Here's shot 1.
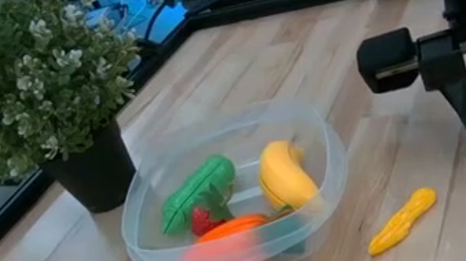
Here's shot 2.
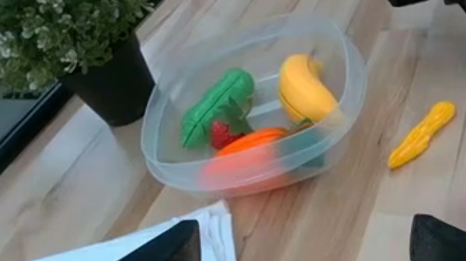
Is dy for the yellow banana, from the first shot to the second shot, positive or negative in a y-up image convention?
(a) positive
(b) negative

(a) positive

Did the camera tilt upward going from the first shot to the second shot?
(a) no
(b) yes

(a) no

